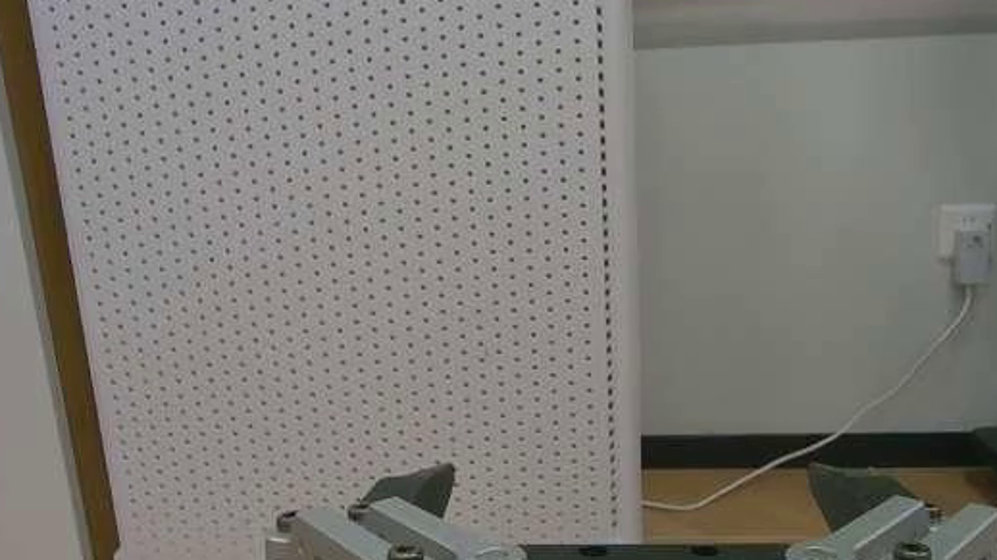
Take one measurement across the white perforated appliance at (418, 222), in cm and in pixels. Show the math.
True size ≈ 54.1 cm
Edges: (70, 229), (630, 218)
Apparent size = √((630 - 70)² + (229 - 218)²) = 560 px
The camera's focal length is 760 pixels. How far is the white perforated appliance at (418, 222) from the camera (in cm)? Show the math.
Distance = focal length · true size / apparent size = 760 · 54.1 / 560 = 73.4 cm
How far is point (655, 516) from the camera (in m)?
1.131
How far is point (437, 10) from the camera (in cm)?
66.4
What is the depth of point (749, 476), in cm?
122.4
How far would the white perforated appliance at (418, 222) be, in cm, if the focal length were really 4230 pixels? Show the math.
Distance = focal length · true size / apparent size = 4230 · 54.1 / 560 = 408.6 cm
